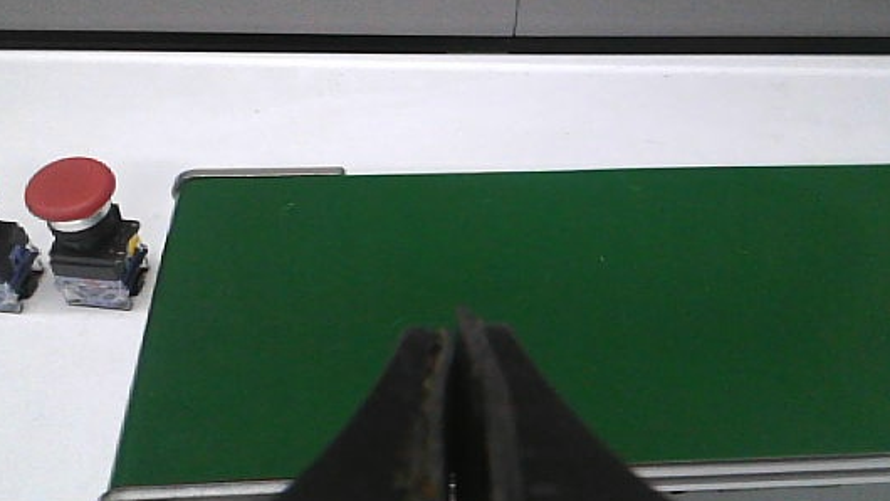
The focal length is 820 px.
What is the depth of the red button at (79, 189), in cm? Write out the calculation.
Real size ≈ 3.8 cm
Opposite edges: (26, 189), (113, 189)
Size in pixels = 113 − 26 = 87 px
Depth = focal length × real size / size in pixels = 820 × 3.8 / 87 = 35.8 cm
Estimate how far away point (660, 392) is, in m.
0.317
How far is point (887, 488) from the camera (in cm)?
31.6
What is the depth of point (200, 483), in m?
0.286
